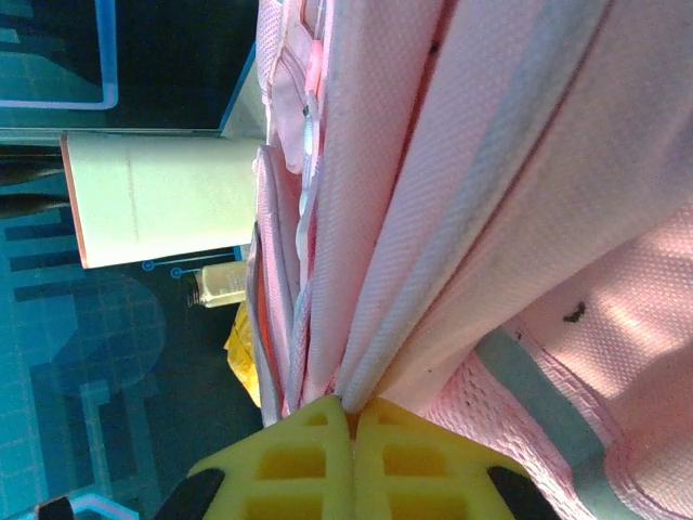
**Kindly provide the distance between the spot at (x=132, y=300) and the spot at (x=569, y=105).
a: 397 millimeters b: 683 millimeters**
b

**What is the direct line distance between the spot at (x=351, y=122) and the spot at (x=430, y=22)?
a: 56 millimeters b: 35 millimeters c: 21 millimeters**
c

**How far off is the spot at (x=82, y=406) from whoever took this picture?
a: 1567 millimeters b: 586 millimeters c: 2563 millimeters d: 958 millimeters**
b

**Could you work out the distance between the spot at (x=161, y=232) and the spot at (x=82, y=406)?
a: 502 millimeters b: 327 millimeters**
b

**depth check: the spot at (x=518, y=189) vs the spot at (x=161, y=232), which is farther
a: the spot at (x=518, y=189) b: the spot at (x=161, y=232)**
b

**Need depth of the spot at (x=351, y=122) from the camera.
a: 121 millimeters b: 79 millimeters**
b

